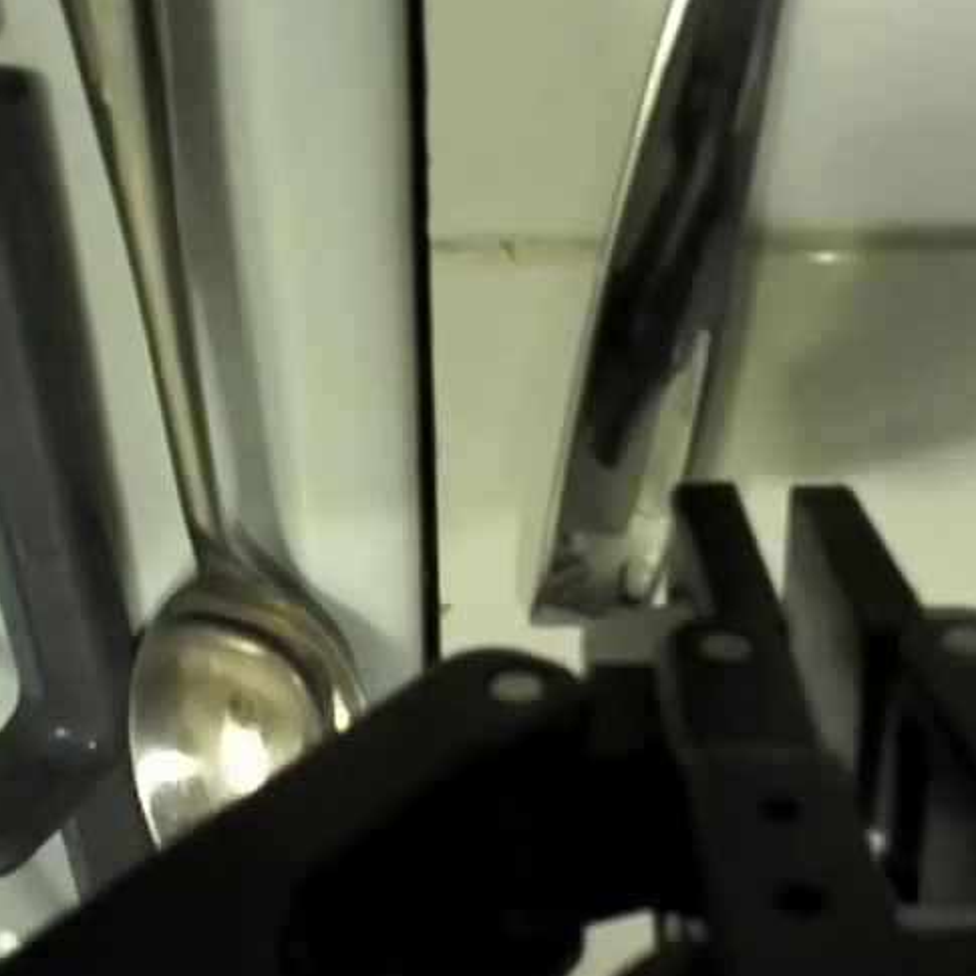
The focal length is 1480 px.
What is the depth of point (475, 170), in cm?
16.8
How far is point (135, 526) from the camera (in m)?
0.207
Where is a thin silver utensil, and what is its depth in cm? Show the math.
Pixel: (655, 306)
Opposite edges: (633, 133), (753, 158)
Size in the image = √((753 - 633)² + (158 - 133)²) = 123 px
Physical size ≈ 1.4 cm
Distance = focal length · physical size / size in the image = 1480 · 1.4 / 123 = 16.8 cm
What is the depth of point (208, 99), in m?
0.165
